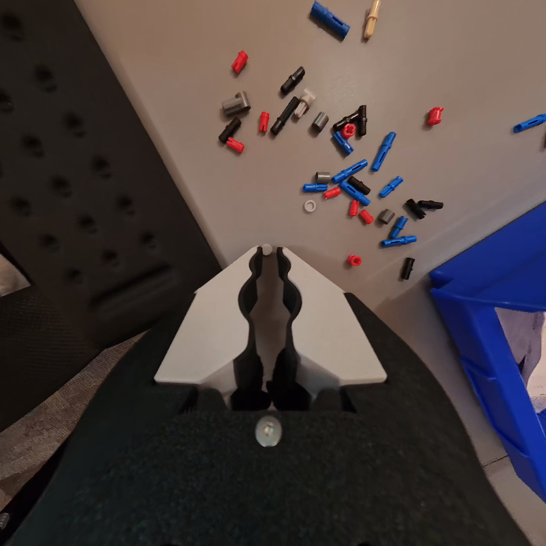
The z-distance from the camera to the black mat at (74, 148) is 0.118 metres.
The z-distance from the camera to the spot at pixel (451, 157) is 0.157 metres.
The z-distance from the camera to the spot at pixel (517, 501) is 0.245 metres.
